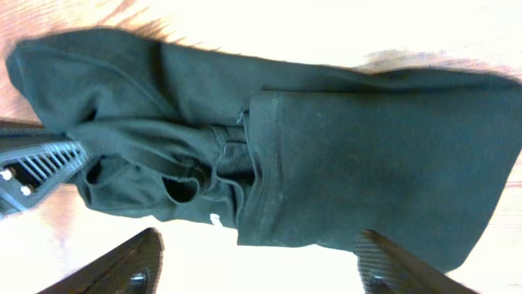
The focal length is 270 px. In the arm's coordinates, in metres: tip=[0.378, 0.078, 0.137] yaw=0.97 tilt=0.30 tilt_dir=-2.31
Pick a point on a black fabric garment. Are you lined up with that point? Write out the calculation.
Black fabric garment: pixel (318, 152)
Where the gripper would land: (306, 133)
Offset right in the picture ≈ 0.010 m
Offset up in the picture ≈ -0.014 m
Picture right, in the arm's axes = (cos(yaw), sin(yaw)) = (cos(0.97), sin(0.97)) = (0.565, 0.825)
Picture up, in the arm's axes = (-sin(yaw), cos(yaw)) = (-0.825, 0.565)
Move = offset right * picture right + offset up * picture up = 0.010 * (0.565, 0.825) + (-0.014) * (-0.825, 0.565) = (0.017, 0.000) m
Goal = tip + move = (0.378, 0.078) + (0.017, 0.000) = (0.395, 0.078) m
Length of the move = sqrt(0.017^2 + 0.000^2) = 0.017 m
Lined up (within 0.02 m)? 0.017 < 0.02, so yes
